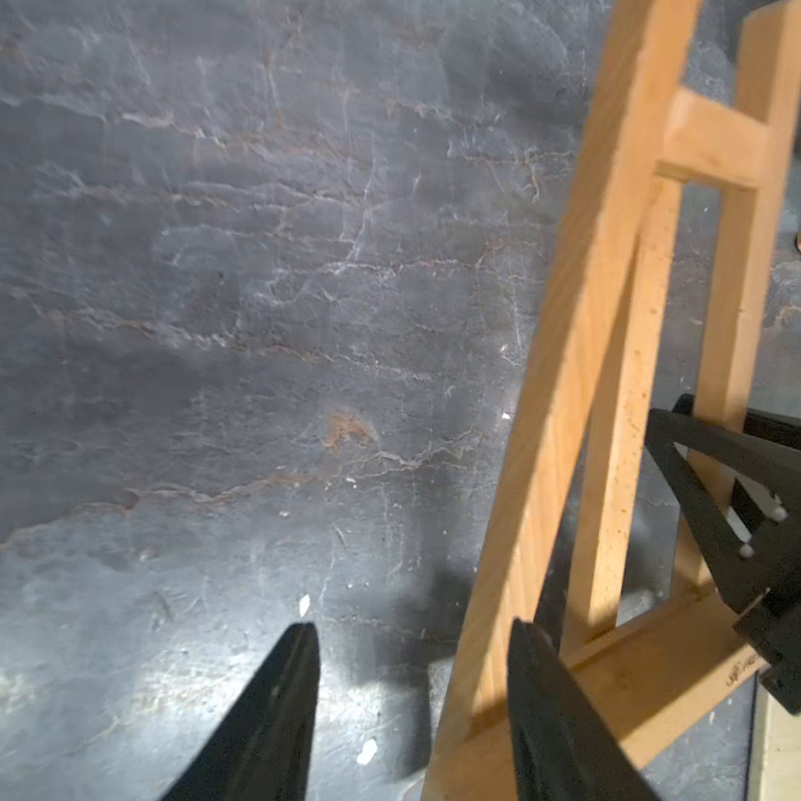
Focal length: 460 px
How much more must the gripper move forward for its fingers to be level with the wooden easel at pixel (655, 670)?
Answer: 4.5 cm.
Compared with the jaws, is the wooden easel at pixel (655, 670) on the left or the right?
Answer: Right.
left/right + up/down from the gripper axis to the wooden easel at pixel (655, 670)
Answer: Right by 9.1 cm, down by 7.4 cm.
